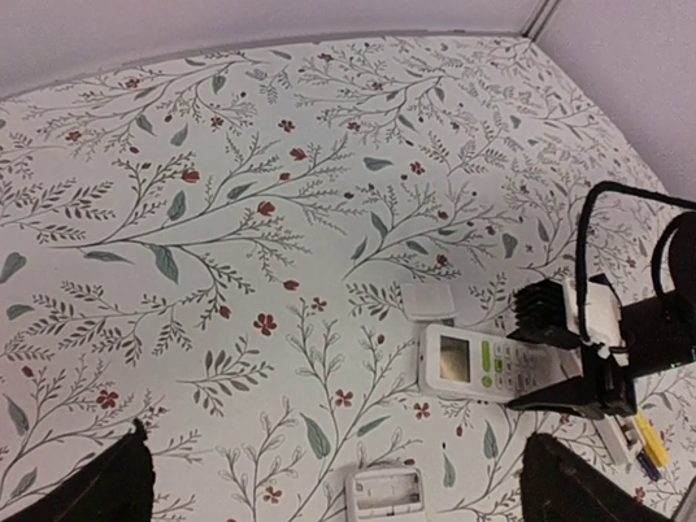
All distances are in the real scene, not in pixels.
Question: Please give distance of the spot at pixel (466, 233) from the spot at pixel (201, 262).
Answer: roughly 25 centimetres

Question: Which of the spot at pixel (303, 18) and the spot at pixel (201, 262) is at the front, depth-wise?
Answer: the spot at pixel (201, 262)

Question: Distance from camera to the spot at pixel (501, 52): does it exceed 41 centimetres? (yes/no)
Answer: yes

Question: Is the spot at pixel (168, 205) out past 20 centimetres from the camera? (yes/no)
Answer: yes

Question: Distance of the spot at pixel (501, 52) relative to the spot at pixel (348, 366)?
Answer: roughly 62 centimetres

